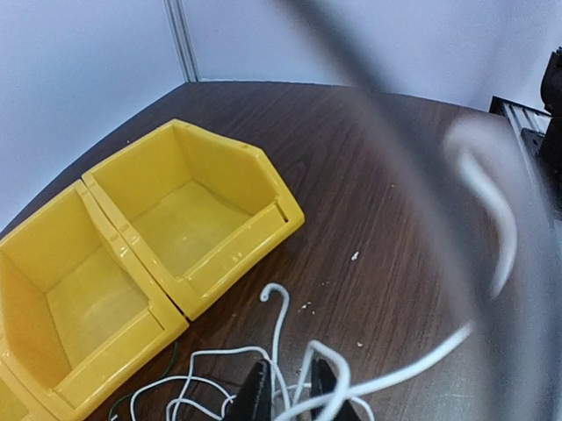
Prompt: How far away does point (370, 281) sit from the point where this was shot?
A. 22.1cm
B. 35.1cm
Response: A

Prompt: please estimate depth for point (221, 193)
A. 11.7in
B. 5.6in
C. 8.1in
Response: A

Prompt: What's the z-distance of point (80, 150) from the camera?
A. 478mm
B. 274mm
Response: A

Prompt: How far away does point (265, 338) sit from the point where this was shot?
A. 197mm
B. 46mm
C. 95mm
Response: A

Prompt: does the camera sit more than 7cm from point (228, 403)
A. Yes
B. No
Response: A

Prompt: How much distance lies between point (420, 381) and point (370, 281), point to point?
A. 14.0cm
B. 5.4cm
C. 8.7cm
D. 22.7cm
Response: C

